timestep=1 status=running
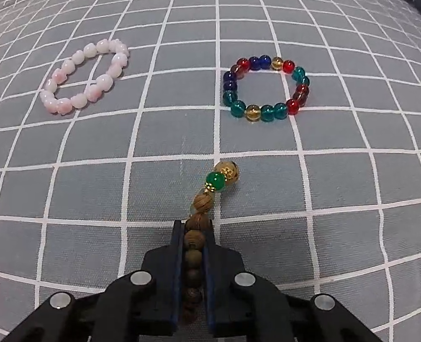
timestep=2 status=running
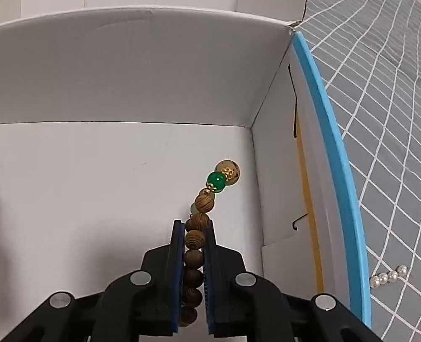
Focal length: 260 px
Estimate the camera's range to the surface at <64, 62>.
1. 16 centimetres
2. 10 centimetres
1

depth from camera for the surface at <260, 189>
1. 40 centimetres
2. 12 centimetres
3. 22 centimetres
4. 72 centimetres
3

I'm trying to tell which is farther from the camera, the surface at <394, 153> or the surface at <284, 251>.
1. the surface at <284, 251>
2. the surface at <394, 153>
2

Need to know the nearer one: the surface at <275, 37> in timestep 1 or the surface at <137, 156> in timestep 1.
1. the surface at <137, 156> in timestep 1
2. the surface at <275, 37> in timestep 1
1

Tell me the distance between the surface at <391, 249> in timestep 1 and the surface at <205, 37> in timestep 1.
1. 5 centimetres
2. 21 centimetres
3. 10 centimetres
2

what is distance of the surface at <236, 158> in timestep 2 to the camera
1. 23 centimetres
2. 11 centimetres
1

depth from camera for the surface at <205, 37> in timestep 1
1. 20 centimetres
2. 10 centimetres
1

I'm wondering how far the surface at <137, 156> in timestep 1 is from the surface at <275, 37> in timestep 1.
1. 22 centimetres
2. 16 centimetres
2

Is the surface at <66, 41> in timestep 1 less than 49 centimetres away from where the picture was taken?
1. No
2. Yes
2

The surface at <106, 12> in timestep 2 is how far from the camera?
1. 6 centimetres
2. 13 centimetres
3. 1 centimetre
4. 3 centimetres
2

